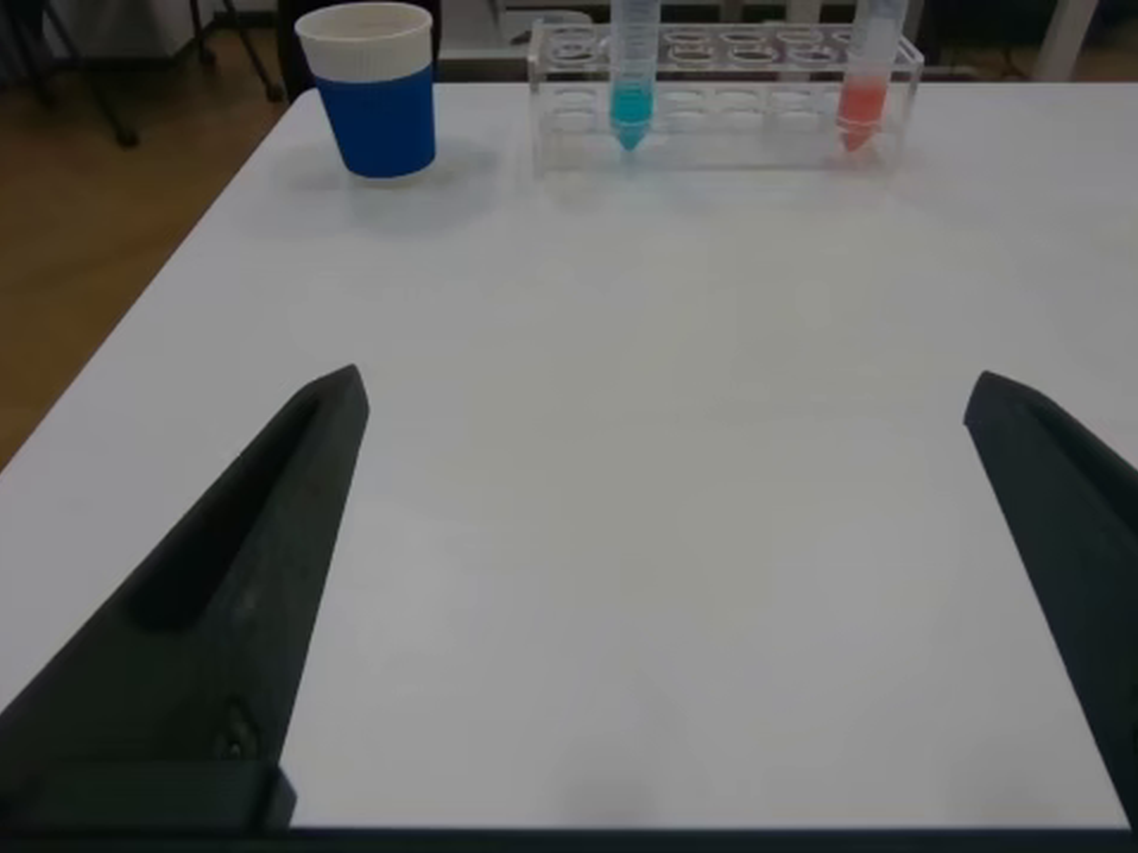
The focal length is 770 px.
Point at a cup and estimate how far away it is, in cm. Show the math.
Location: (386, 86)
Endpoints: (318, 91), (430, 89)
Size in the image = sqrt((430 - 318)^2 + (91 - 89)^2) = 112 px
Actual size: about 6.4 cm
Distance from the camera = focal length * actual size / size in the image = 770 * 6.4 / 112 = 44.0 cm
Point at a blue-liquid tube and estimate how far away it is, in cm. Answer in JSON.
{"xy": [628, 127], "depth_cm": 48.3}
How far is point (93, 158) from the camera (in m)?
2.198
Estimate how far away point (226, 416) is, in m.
0.332
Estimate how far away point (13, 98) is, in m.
2.518
